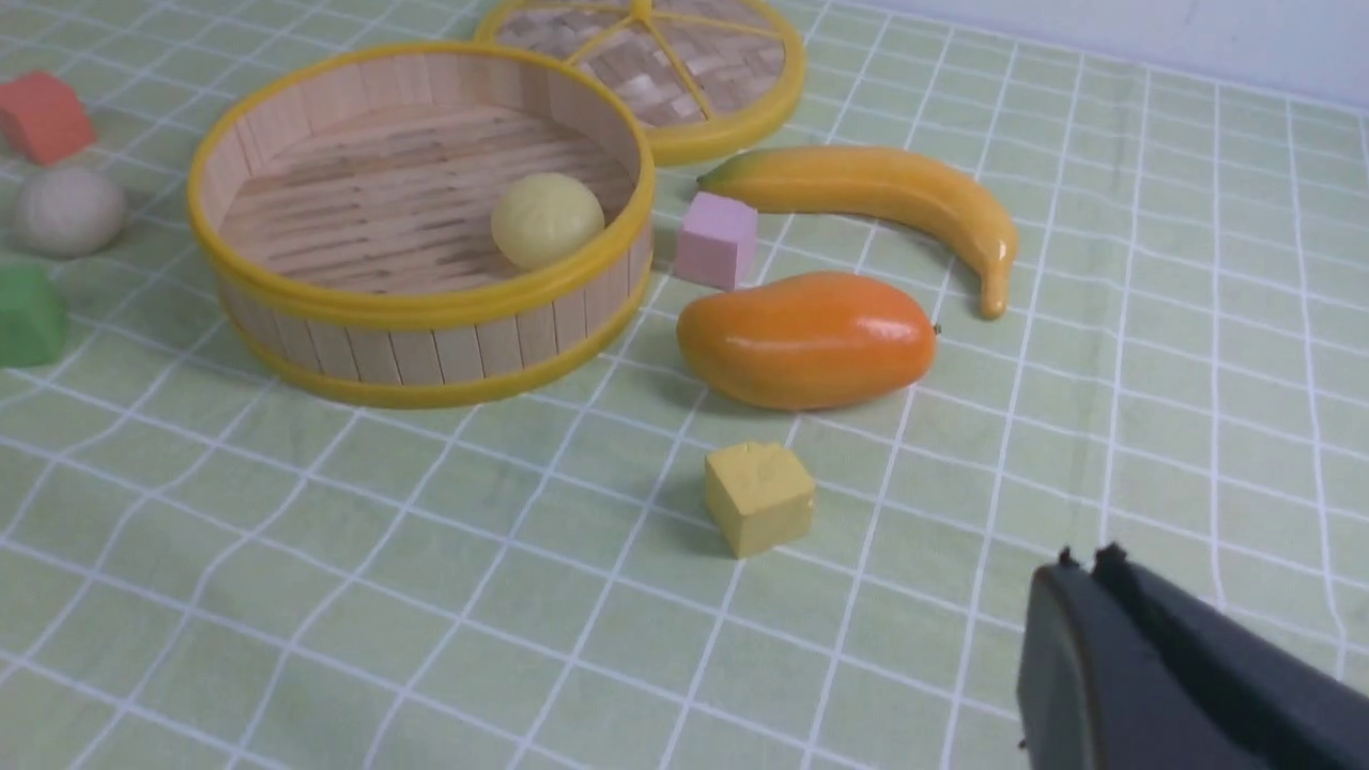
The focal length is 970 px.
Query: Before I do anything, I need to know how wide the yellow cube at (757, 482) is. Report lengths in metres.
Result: 0.046 m
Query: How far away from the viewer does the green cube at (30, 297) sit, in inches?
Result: 17.9 in
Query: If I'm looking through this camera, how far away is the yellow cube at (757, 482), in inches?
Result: 15.9 in
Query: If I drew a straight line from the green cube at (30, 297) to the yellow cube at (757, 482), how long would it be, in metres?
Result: 0.350 m
